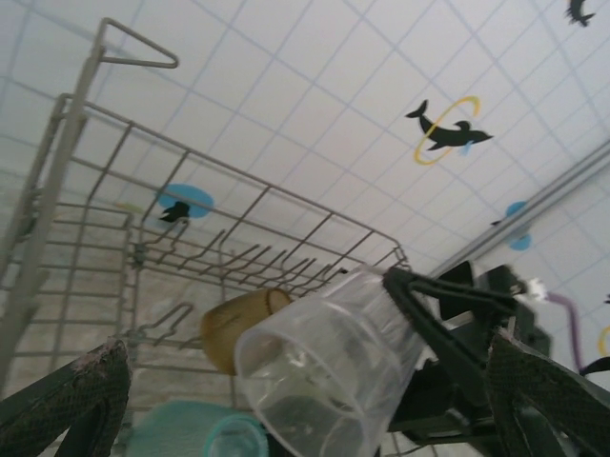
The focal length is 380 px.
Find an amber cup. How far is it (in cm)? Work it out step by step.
Location: (229, 328)
Edges: (208, 358), (263, 288)
Apparent size = sqrt((263 - 208)^2 + (358 - 288)^2) = 89 px
Actual size: about 8.3 cm
Distance = focal length * actual size / apparent size = 380 * 8.3 / 89 = 35.4 cm
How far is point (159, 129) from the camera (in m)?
0.462
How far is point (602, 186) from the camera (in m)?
0.716
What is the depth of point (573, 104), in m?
0.614
